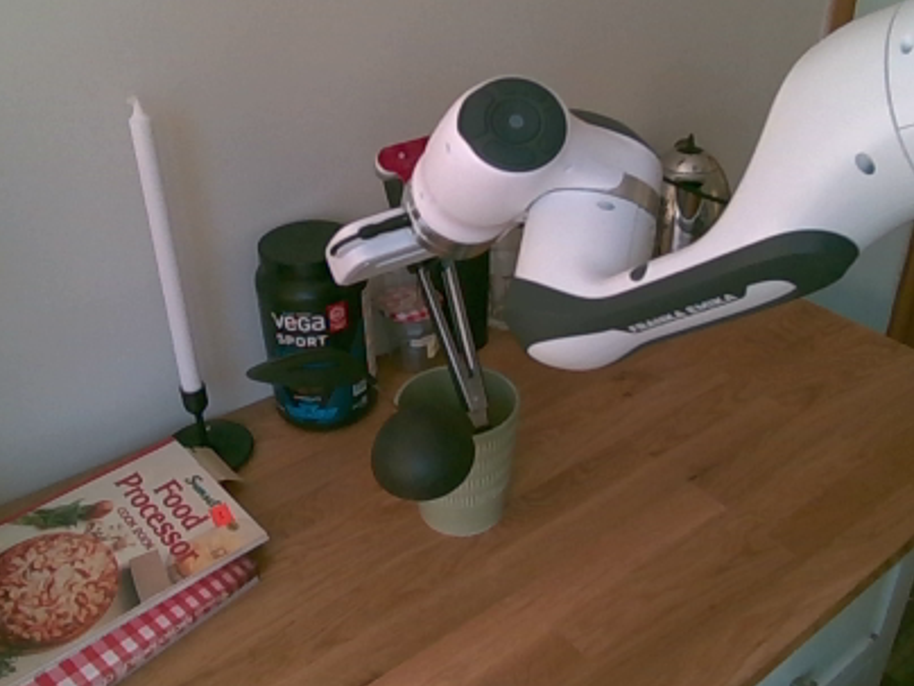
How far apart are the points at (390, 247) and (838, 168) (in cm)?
36.9
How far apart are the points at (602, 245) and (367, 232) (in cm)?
19.8
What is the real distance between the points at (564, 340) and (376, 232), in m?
0.191
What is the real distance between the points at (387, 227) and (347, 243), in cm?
3.5
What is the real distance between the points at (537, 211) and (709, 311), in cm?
15.1
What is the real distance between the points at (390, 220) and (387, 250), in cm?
2.6
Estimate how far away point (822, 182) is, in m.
0.471
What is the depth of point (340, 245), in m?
0.713
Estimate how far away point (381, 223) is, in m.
0.716
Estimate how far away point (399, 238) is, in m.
0.733
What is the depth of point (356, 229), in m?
0.709
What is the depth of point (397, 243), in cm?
73.2
